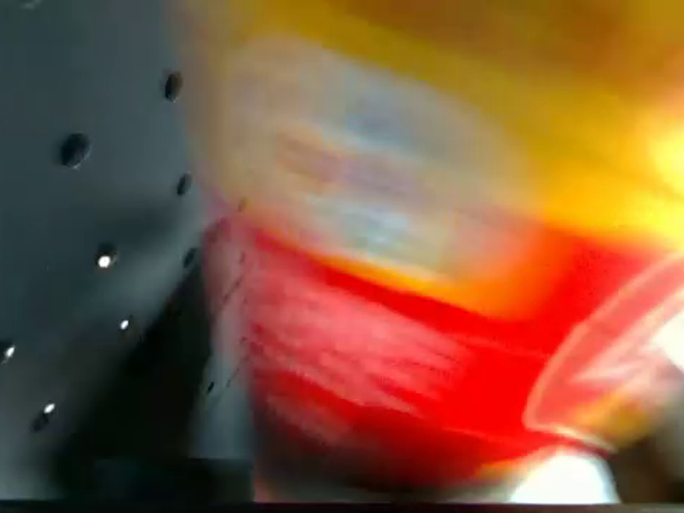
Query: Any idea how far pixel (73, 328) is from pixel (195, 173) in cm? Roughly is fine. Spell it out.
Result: Four centimetres
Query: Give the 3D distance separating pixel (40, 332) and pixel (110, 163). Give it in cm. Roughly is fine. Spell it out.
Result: Three centimetres
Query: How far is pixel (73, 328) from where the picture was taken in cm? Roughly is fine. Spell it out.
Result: Nine centimetres
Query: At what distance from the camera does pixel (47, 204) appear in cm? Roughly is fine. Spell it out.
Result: Seven centimetres
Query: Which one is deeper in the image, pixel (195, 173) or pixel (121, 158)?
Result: Pixel (195, 173)
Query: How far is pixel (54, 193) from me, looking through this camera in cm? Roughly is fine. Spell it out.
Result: Seven centimetres
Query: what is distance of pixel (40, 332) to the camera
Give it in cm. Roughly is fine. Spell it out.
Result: Eight centimetres
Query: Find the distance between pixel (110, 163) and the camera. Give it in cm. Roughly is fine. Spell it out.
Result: Eight centimetres
